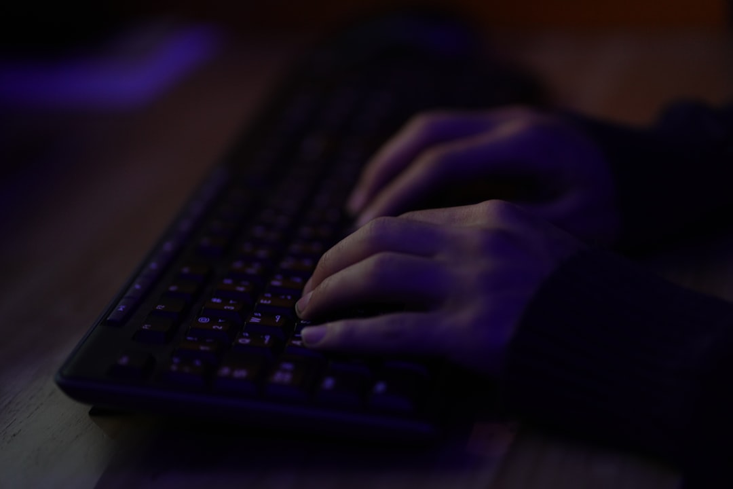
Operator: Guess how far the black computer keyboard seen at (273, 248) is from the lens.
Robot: 661 millimeters.
